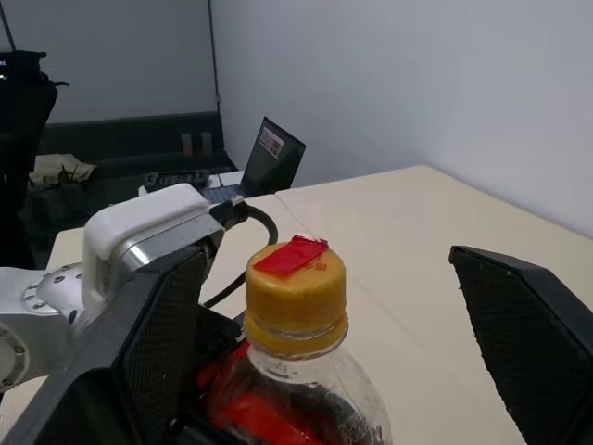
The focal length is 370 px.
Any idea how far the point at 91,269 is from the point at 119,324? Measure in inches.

3.9

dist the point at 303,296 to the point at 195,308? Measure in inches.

1.1

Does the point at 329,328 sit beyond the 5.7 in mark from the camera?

No.

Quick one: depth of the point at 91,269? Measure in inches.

5.8

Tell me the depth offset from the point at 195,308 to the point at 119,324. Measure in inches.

-1.2

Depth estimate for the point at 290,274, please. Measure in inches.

3.6

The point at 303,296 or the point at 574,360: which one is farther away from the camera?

point at 303,296

